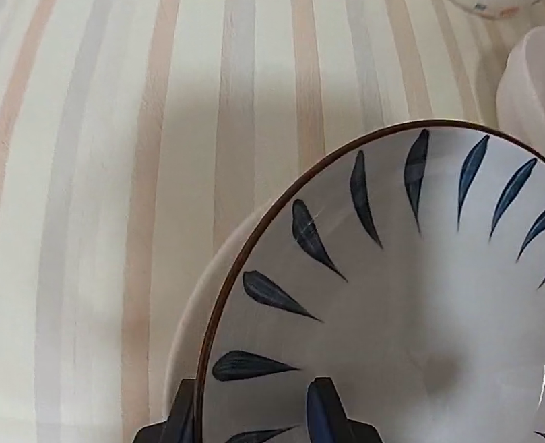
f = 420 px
- the surface at [482, 390] → the surface at [442, 32] length: 9.0 in
- camera-to-surface at [314, 292] distance: 5.6 in
- the surface at [442, 32] camera distance: 9.8 in
- the surface at [482, 390] distance from viewpoint: 6.0 in
- sensor-to-surface at [386, 208] distance: 5.9 in
- the surface at [30, 127] depth from viewpoint: 7.2 in
